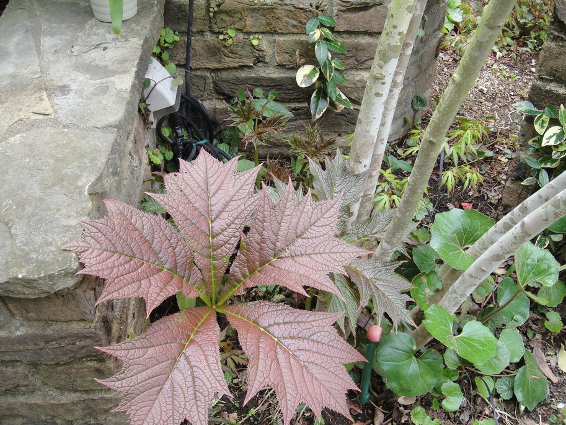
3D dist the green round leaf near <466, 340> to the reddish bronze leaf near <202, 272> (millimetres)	498
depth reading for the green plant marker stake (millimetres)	1163
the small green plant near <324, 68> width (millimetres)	116
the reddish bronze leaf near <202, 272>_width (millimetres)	439
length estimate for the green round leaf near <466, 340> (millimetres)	147
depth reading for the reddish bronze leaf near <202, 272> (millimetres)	967
